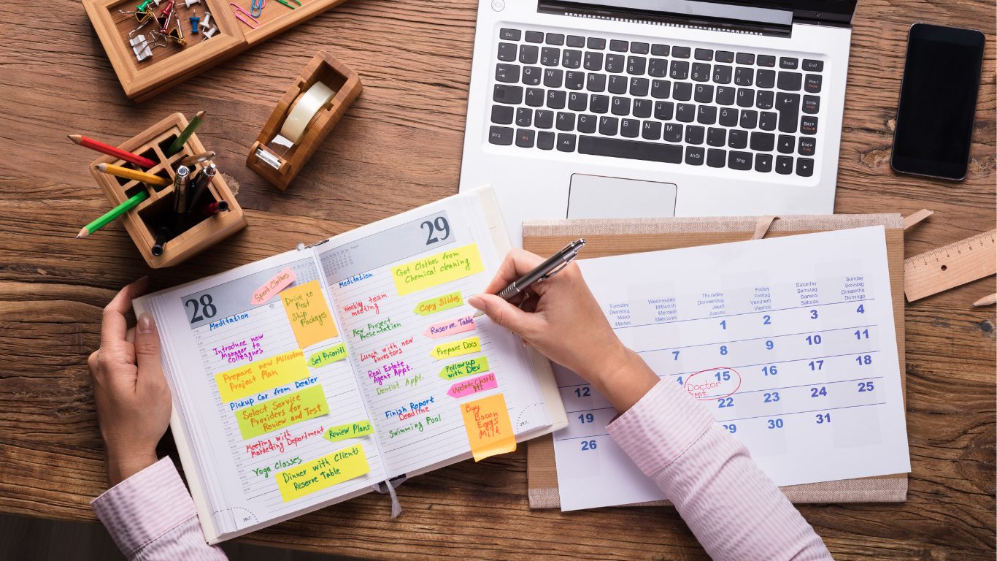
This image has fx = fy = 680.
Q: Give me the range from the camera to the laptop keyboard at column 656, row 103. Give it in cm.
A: ~61.6 cm
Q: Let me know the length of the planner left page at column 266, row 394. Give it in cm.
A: ~21.4 cm
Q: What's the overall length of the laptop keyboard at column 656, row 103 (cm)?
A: ~29.3 cm
